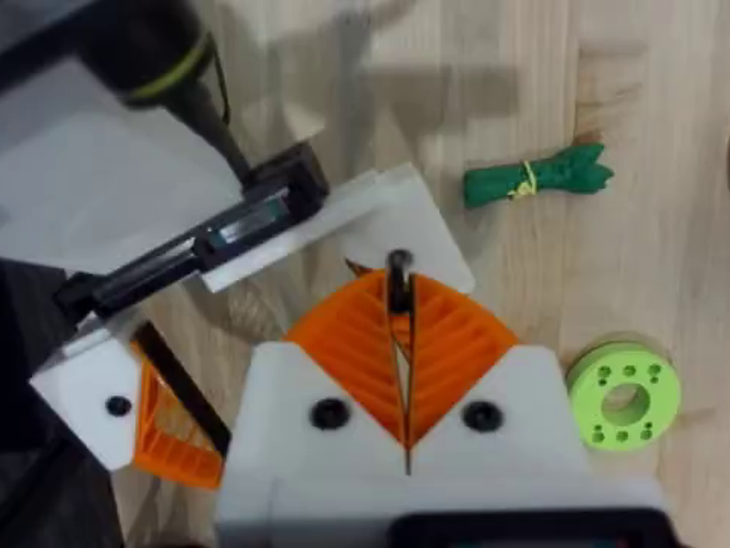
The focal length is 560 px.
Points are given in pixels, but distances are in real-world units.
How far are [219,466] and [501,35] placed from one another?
0.30 metres

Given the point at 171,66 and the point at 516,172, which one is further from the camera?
the point at 516,172

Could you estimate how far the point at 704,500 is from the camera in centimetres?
47.2

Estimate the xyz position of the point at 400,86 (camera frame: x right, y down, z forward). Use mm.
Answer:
(24, -124, 364)

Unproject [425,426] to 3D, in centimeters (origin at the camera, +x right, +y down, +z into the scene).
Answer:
(1.5, 3.7, 13.5)

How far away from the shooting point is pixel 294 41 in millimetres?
356

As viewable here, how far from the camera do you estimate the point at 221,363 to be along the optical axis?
0.43 meters

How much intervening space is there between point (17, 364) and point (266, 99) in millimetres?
1305

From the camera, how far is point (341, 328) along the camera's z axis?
0.17 meters

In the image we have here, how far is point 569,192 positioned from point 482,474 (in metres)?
0.31

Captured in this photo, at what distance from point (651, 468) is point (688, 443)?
1.43 inches

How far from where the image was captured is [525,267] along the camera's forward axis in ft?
1.32

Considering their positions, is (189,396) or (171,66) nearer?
(171,66)

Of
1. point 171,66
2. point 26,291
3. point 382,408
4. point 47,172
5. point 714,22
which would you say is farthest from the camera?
point 26,291

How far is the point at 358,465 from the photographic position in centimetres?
11.9

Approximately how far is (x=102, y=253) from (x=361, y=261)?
9.0cm

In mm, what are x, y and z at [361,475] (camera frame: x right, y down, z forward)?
(-1, 42, 116)

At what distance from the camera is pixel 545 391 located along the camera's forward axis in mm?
140

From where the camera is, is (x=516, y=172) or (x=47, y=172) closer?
(x=47, y=172)

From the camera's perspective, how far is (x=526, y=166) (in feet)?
1.20

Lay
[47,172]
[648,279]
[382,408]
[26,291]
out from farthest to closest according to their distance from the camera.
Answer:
[26,291], [648,279], [382,408], [47,172]

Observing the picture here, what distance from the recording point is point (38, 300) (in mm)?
1314

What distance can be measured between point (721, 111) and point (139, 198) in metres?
0.39
